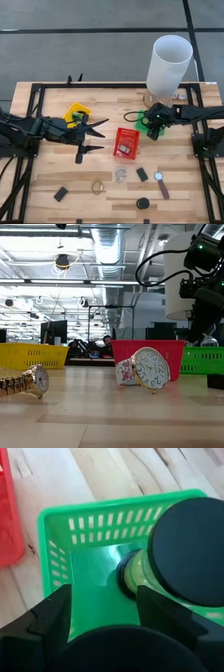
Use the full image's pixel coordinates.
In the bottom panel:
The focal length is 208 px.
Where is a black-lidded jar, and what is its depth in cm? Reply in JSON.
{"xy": [206, 551], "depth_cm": 7.9}
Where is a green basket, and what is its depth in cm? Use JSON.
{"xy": [91, 570], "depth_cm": 18.2}
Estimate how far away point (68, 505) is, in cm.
13.5
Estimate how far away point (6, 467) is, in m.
0.14
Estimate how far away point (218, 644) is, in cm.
5.0
